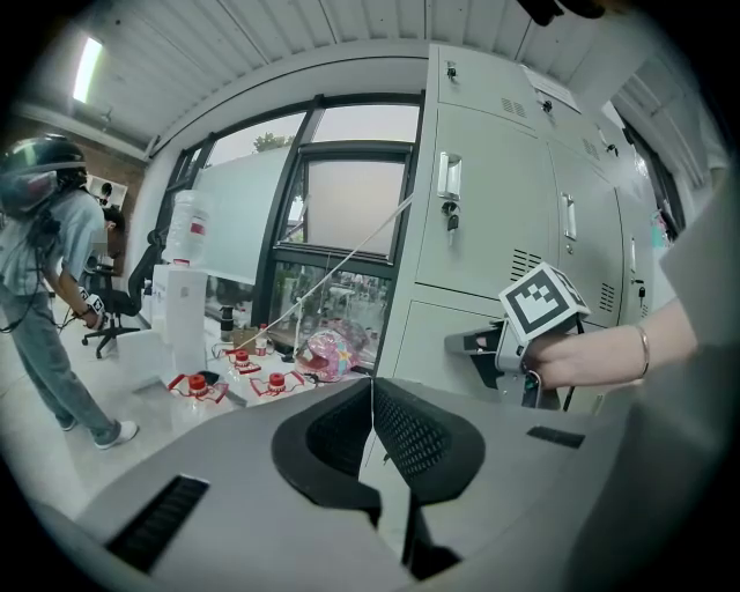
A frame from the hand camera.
- Between the spot at (337, 146) and the spot at (446, 333), which is further from where the shot was taken? Tell me briefly.
- The spot at (337, 146) is the more distant one.
- How much distance separates the camera from the spot at (433, 283) (centimeters)? Tell me briefly.
- Maybe 29.4 cm.
- Give me the depth of the spot at (424, 213). (in centimeters) Tell me briefly.
- Close to 29.2 cm.
- Tell me the distance from the viewpoint to the spot at (459, 384). (in centimeters) Tell me briefly.
- Maybe 28.8 cm.
- What's the as-the-crow-flies distance from the spot at (337, 146) to the spot at (252, 309) (centimeters)? Tell me briefly.
- Straight line: 138.4 cm.
- 280 cm: is the spot at (252, 309) farther than that from the camera?
- No.
